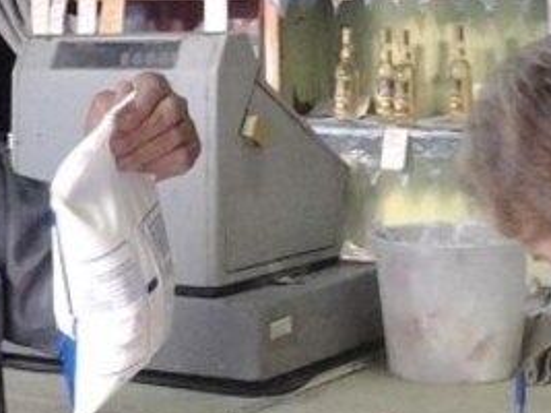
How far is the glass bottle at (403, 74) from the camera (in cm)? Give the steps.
Opposite edges: (405, 28), (405, 120)
True size ≈ 28.7 cm
Apparent size = 120 - 28 = 92 px
Focal length ≈ 1350 px
Depth = focal length * true size / apparent size = 1350 * 28.7 / 92 = 421.1 cm
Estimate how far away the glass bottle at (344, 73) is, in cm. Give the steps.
Opposite edges: (346, 26), (345, 120)
True size ≈ 30.2 cm
Apparent size = sqrt((346 - 345)^2 + (120 - 26)^2) = 94 px
Depth = focal length * true size / apparent size = 1350 * 30.2 / 94 = 433.7 cm
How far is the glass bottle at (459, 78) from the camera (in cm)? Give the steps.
Opposite edges: (461, 25), (459, 120)
True size ≈ 29.5 cm
Apparent size = sqrt((461 - 459)^2 + (120 - 25)^2) = 95 px
Depth = focal length * true size / apparent size = 1350 * 29.5 / 95 = 419.2 cm
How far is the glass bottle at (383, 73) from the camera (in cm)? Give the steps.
Opposite edges: (386, 28), (383, 119)
True size ≈ 28.8 cm
Apparent size = sqrt((386 - 383)^2 + (119 - 28)^2) = 91 px
Depth = focal length * true size / apparent size = 1350 * 28.8 / 91 = 427.3 cm
